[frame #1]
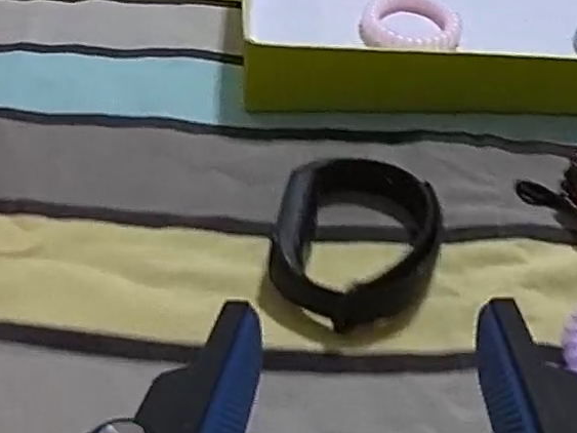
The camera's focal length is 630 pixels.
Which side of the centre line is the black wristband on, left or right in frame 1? Right.
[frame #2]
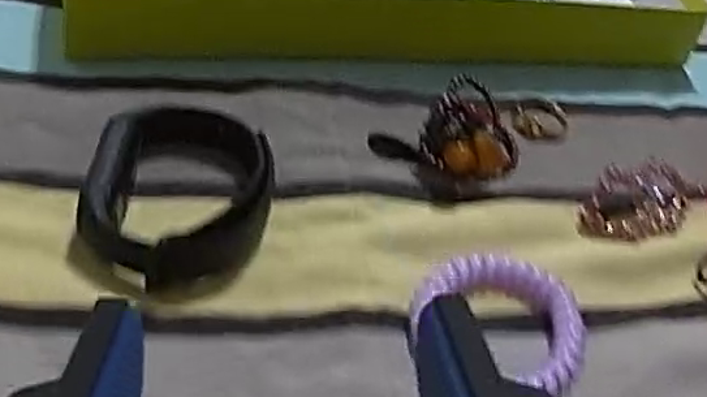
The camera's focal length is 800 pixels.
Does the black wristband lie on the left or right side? Left.
